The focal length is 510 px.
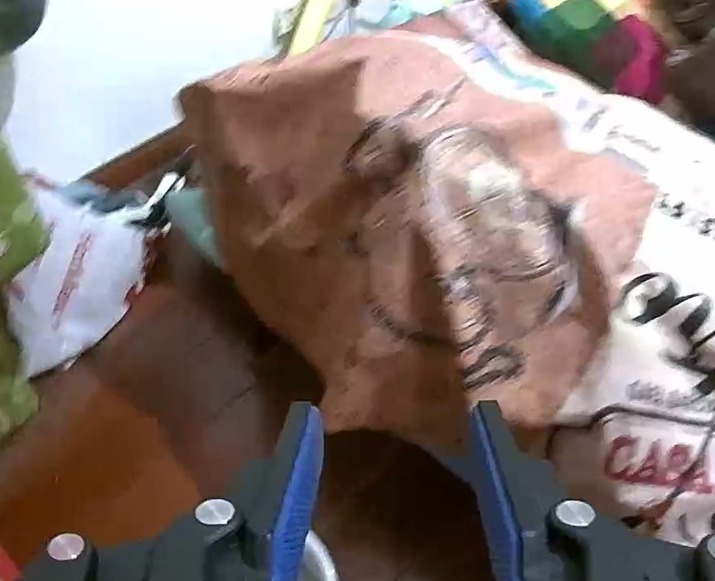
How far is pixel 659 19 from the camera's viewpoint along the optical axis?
0.652 meters

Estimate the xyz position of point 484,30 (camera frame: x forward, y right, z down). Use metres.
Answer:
(0.698, 0.190, -0.404)

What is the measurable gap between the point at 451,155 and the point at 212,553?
1.123 feet

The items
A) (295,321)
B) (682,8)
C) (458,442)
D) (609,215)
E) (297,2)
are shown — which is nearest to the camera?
(609,215)

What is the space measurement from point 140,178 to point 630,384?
1.099 m

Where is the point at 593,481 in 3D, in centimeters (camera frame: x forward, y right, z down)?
(34.4, 18.0, 14.9)

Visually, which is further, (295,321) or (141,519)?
(141,519)

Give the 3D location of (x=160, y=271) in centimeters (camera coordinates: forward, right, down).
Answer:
(94.2, -38.5, -3.7)

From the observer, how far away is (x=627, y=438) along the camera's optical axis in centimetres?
32.6

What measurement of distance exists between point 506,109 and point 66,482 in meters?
0.790

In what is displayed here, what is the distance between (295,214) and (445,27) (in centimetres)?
39.9

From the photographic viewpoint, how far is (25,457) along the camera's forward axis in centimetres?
67.6

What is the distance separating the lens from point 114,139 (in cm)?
101.5

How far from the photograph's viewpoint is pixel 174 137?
1128 millimetres

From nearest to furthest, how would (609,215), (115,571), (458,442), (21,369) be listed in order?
(115,571) → (609,215) → (458,442) → (21,369)

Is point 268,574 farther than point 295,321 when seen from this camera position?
No

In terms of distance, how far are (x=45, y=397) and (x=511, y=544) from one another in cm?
89.7

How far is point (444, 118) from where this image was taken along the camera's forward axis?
15.69 inches

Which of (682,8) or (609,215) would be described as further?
(682,8)

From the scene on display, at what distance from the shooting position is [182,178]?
1062 mm

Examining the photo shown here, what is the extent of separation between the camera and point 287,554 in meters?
0.077

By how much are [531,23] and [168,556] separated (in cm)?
89.6

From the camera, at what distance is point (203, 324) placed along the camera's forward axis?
34.33 inches
